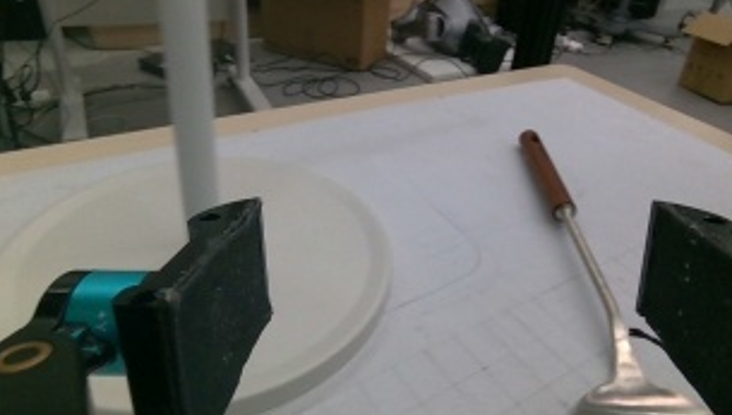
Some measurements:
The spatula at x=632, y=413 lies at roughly 21.3 cm from the camera.
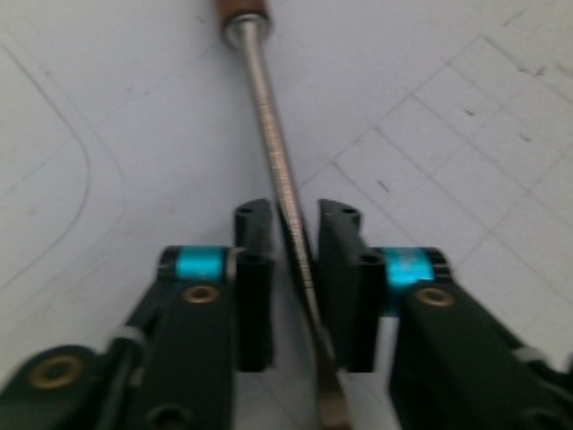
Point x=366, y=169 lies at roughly 12.4 cm from the camera.
